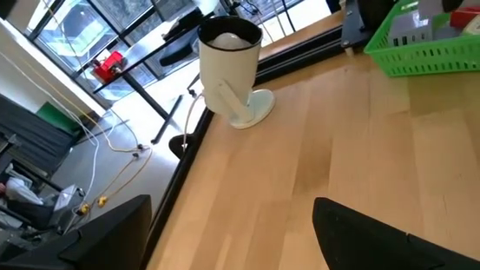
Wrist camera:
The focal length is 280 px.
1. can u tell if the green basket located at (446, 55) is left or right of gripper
right
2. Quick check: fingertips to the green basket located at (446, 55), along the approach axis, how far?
25.6 cm
